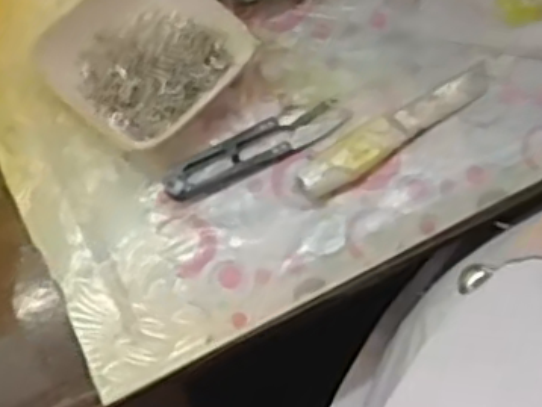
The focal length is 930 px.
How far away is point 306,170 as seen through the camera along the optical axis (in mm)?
496

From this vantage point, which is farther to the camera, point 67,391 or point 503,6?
point 503,6

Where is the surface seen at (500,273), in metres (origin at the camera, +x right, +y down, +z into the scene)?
(0.080, 0.025, 0.323)

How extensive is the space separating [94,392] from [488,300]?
8.78 inches

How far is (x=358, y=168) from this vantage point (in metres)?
0.49

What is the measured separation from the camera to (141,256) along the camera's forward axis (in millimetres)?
485

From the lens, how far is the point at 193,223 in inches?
19.38

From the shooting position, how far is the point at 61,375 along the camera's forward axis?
0.47m

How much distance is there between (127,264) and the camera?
1.585ft

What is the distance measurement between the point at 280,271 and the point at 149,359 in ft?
0.25

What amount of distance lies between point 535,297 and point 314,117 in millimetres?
231

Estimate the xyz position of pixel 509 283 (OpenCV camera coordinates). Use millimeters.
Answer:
(82, 28, 317)

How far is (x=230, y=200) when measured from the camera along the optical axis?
0.49m

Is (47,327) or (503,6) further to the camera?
(503,6)

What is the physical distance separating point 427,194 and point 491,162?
4.0cm

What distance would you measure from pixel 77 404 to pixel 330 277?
136 millimetres

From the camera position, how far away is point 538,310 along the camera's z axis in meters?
0.30

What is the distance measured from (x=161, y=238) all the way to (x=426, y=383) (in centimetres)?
22.2

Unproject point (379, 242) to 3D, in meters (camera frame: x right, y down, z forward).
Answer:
(0.056, 0.020, 0.480)

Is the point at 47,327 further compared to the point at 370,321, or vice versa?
the point at 370,321

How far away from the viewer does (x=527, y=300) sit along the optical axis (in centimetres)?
30.2
